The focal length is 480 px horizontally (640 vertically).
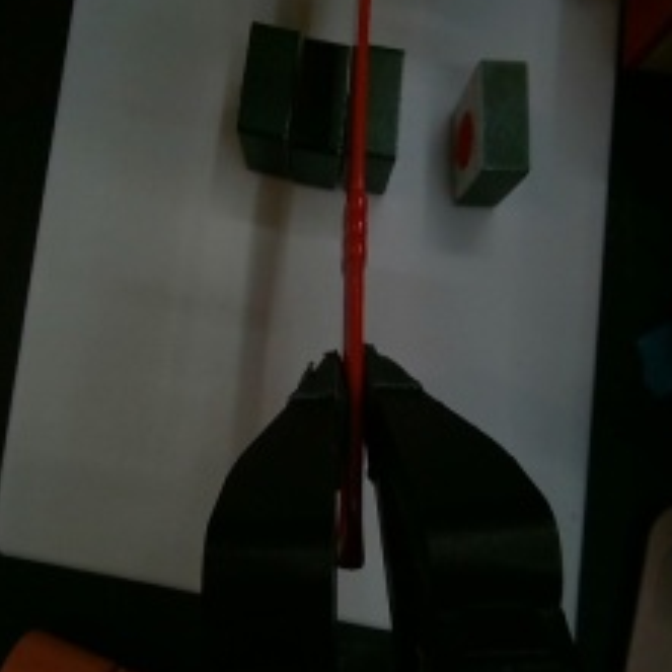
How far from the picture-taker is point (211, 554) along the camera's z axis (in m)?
0.07

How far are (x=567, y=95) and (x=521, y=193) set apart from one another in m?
0.04

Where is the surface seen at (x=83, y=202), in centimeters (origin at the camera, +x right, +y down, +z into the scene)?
(-11.5, -4.6, 21.3)

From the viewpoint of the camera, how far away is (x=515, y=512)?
7.3 centimetres

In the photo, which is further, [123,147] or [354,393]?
[123,147]

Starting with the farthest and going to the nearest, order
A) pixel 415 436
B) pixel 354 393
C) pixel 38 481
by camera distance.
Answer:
pixel 38 481 > pixel 354 393 > pixel 415 436

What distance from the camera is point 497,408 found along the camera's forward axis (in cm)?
21.9

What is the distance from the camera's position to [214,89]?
0.22 meters

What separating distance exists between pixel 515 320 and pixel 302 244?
0.10 meters

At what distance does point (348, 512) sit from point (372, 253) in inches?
4.96

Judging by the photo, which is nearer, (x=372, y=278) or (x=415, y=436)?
(x=415, y=436)

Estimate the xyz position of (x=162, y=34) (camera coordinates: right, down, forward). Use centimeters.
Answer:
(-8.0, -10.4, 21.7)

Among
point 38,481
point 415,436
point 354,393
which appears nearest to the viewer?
point 415,436

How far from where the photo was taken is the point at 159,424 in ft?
0.70

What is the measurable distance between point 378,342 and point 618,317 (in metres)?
0.11

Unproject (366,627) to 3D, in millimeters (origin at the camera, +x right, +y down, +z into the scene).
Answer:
(14, 99, 215)

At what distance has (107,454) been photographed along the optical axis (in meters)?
0.21

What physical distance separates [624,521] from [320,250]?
16.9 centimetres

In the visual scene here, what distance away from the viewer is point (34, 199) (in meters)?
0.21

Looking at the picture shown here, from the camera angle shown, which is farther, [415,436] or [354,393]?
[354,393]

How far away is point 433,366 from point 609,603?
11.6 centimetres

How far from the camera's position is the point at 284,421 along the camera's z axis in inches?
4.00

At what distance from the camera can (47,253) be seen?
0.21 metres
